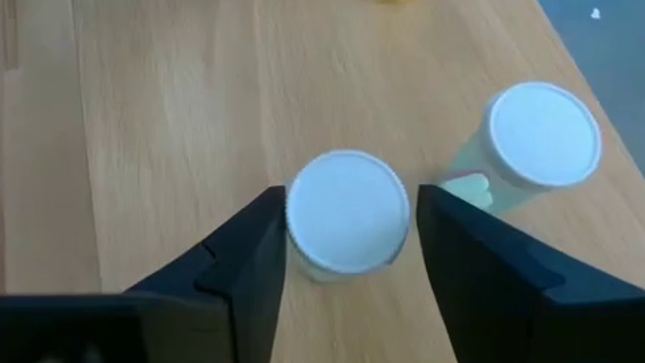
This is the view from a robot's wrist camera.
what's the side-to-side gap from the fingers to the white cap @ <346, 203>
In millimeters, please.
Left by 4 mm.
